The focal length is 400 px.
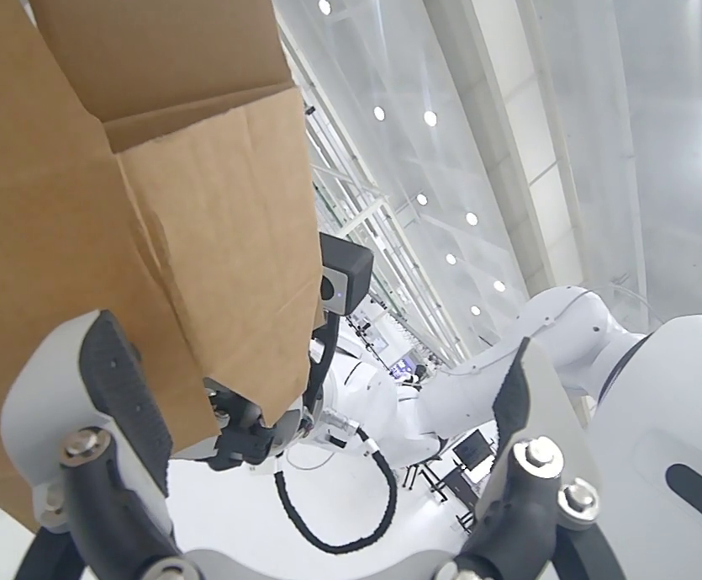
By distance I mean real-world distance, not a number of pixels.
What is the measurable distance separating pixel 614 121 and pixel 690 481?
5073 millimetres

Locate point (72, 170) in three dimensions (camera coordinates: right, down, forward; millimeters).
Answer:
(-66, -29, 90)

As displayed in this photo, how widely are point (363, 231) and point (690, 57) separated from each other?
171.70 inches

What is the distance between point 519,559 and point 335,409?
24.9cm

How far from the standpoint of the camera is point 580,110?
452.5 cm

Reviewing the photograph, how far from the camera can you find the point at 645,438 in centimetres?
32.9

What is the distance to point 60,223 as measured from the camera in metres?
0.093

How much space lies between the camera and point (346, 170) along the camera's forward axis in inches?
260.82

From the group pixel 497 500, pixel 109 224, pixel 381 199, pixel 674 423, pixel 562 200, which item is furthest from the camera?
pixel 381 199

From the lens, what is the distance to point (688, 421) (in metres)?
0.307

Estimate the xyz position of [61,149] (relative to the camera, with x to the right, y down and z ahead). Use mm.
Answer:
(-67, -33, 88)

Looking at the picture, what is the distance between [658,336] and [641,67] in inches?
184.12

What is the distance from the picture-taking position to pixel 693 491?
0.290m

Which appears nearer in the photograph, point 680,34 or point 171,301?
point 171,301

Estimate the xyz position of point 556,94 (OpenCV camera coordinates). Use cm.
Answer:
(221.5, -211.8, 459.4)

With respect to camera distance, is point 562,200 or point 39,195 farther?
point 562,200

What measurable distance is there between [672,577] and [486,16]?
5023 mm

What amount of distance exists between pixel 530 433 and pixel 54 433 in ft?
0.326

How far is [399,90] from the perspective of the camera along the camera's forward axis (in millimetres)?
5547

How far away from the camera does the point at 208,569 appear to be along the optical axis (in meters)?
0.057

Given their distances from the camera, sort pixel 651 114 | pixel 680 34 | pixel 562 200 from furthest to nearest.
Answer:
pixel 562 200
pixel 651 114
pixel 680 34

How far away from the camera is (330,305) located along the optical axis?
23.3 centimetres

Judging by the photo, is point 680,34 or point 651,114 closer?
point 680,34
